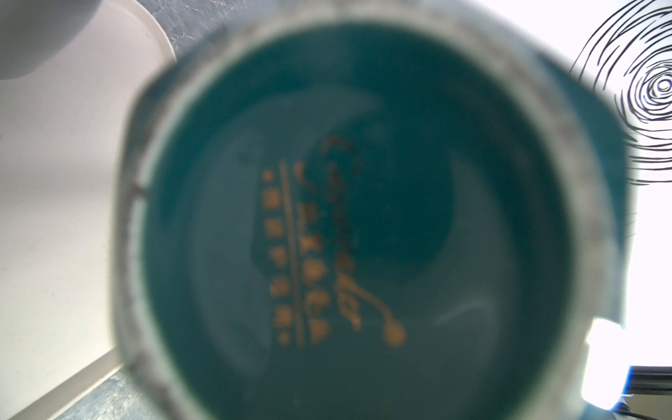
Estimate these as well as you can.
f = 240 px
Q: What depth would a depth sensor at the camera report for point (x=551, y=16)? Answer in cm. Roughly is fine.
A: Approx. 44cm
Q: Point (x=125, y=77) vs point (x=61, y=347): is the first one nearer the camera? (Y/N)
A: N
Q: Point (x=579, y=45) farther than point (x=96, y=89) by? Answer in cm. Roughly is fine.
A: Approx. 25cm
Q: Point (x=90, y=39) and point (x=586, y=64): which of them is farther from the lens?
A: Point (x=586, y=64)
